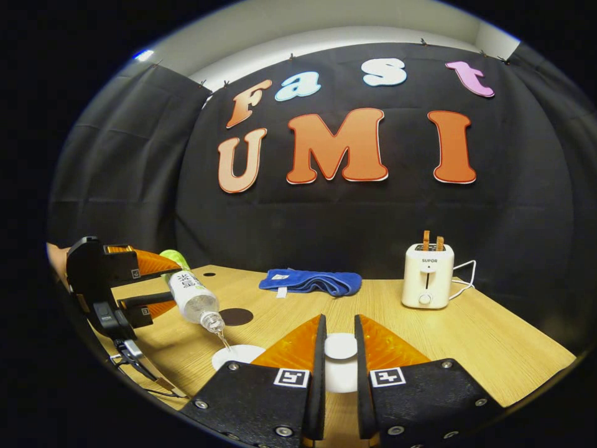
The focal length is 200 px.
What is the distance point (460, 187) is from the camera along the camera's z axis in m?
0.43

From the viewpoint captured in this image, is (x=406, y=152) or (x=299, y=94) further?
(x=299, y=94)

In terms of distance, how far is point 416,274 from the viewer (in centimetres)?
36.2

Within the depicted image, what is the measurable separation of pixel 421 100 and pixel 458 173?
1.064 ft

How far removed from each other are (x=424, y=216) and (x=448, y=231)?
0.09 m

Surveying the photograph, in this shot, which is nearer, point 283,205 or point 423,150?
point 423,150

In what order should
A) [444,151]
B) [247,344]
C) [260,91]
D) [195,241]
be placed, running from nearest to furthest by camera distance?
[247,344] → [444,151] → [260,91] → [195,241]

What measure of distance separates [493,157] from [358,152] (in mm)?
455

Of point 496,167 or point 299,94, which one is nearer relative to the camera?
point 496,167

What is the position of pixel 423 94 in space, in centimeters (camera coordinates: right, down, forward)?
(39.5, -52.6, 44.6)

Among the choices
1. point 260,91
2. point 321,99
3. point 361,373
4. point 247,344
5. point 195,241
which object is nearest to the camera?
point 361,373

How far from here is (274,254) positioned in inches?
30.30

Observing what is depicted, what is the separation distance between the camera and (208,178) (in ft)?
2.99

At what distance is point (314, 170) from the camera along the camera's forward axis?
0.67 metres

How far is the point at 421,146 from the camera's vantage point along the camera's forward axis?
1.576 feet

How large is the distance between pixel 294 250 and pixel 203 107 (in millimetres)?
1253

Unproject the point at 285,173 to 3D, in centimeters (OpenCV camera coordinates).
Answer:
(-5.4, -20.9, 71.9)

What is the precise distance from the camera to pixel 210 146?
92.4cm

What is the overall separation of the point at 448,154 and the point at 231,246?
0.92m

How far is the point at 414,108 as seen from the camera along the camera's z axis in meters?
0.47

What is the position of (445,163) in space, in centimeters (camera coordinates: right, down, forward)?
(41.9, -21.1, 44.1)

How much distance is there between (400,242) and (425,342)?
383mm

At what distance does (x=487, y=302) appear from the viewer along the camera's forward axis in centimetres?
27.2
